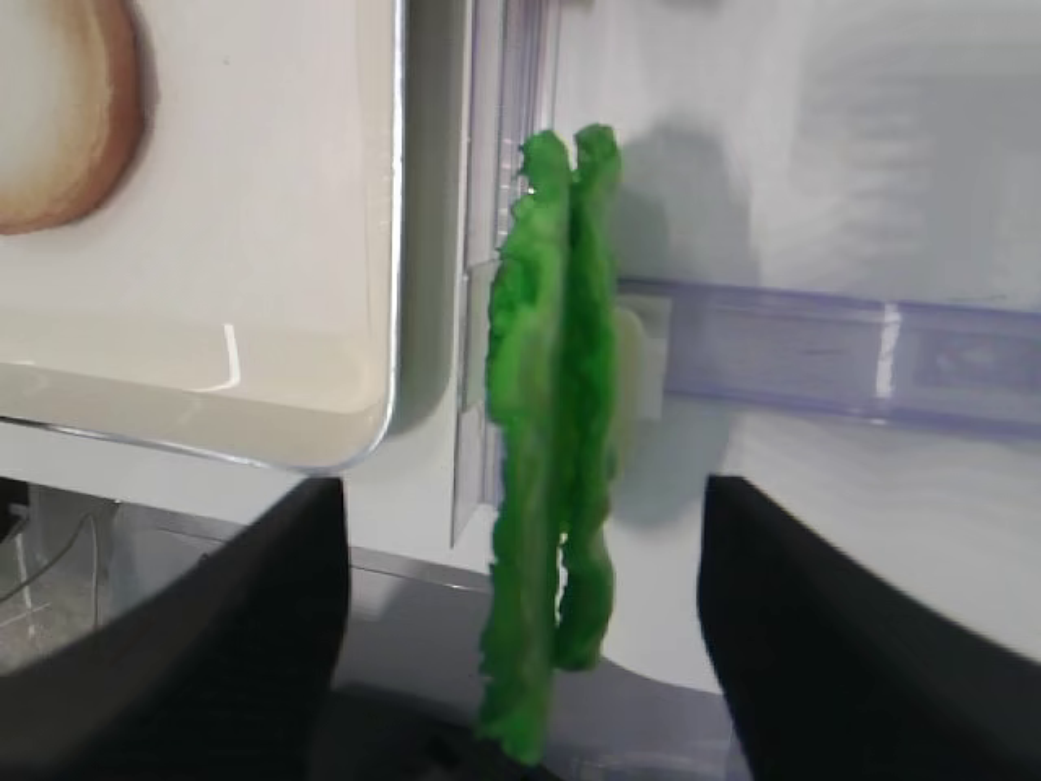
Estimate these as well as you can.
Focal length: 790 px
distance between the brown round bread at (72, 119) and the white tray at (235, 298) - 7cm.
